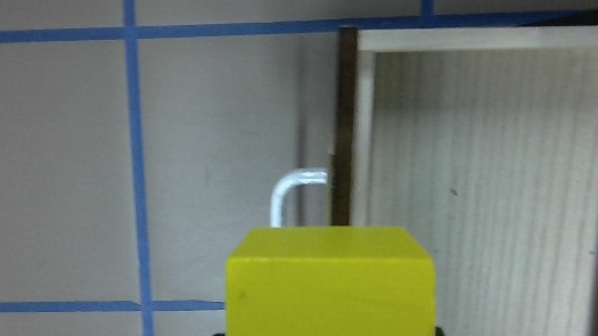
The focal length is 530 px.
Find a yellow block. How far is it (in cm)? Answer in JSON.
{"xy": [330, 311], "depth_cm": 12.9}
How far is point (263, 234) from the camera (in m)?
0.159
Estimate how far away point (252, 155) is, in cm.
44.9
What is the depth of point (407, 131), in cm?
31.9
